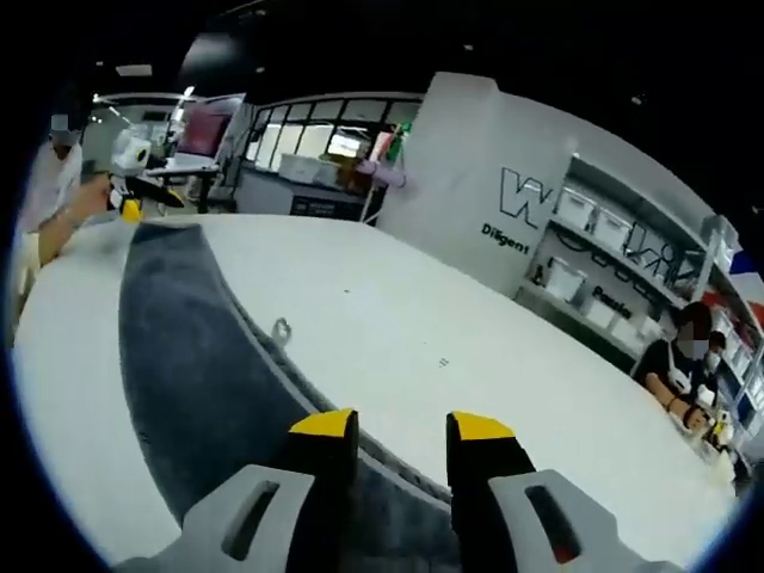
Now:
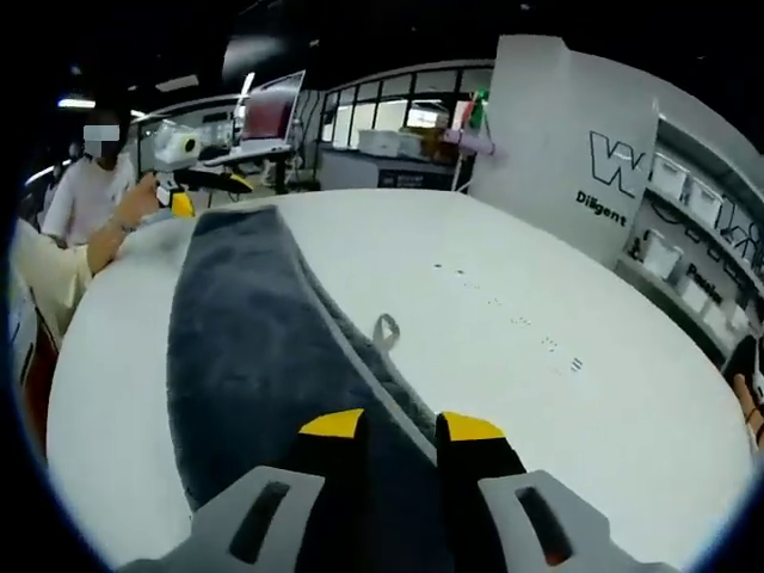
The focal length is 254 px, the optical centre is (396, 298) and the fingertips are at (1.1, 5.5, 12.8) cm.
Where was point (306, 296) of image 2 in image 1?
[226, 307]
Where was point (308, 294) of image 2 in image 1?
[228, 305]
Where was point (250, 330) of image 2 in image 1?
[184, 329]
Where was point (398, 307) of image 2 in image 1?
[295, 318]
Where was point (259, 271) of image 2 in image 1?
[187, 283]
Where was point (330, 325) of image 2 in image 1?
[246, 332]
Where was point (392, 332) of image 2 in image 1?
[286, 332]
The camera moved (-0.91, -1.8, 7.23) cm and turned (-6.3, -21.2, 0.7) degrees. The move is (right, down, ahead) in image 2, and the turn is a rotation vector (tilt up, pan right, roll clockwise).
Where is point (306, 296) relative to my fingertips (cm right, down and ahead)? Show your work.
Match in image 1: (226, 307)
Lens distortion: too large to triangulate
Depth ≈ 23.8 cm
Right of the camera ≈ -8.8 cm
Down from the camera ≈ -0.2 cm
Offset = (right, down, depth) - fingertips = (-8.8, -0.2, 23.8) - (1.1, 5.5, 12.8) = (-9.9, -5.7, 11.0) cm
Would the fingertips close on that exact spot? no
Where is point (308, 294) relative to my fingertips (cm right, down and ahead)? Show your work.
Match in image 1: (228, 305)
Lens distortion: too large to triangulate
Depth ≈ 24.1 cm
Right of the camera ≈ -8.7 cm
Down from the camera ≈ -0.4 cm
Offset = (right, down, depth) - fingertips = (-8.7, -0.4, 24.1) - (1.1, 5.5, 12.8) = (-9.8, -5.9, 11.3) cm
Would the fingertips close on that exact spot? no
